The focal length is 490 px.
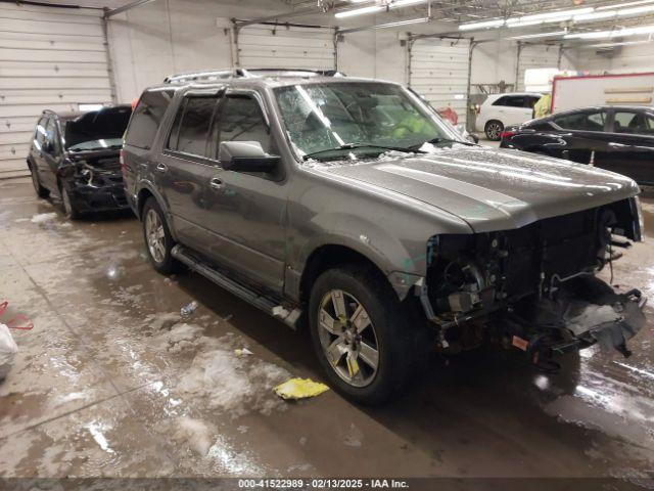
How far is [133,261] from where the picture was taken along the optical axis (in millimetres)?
5598

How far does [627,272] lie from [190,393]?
4.40 meters

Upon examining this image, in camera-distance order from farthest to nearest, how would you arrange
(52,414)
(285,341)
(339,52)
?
1. (339,52)
2. (285,341)
3. (52,414)

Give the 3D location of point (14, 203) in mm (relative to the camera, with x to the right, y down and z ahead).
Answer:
(-5912, -803, 9203)

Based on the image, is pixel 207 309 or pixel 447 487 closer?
pixel 447 487

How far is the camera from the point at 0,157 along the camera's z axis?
1234 centimetres

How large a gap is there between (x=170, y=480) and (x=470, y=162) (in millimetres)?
2431

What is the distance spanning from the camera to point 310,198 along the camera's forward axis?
109 inches

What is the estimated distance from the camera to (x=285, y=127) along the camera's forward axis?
3102mm

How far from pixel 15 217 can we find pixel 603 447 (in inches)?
342

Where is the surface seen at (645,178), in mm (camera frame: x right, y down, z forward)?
(4979, -1047, 7602)

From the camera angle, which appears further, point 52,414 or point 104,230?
point 104,230

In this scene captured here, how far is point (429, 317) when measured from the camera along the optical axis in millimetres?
2281

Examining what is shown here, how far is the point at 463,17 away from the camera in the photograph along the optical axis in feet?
62.0

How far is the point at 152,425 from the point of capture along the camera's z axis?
2.72m

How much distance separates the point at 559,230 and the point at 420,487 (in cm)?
151

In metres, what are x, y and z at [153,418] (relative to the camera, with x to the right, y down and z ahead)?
(-0.99, 0.99, 2.78)

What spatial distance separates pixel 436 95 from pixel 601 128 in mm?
13095

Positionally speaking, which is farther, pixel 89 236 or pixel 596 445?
pixel 89 236

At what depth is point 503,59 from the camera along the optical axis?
75.0 ft

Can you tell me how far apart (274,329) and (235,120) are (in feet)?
5.30

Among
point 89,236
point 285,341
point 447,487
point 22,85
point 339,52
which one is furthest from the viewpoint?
point 339,52

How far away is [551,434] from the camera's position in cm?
256
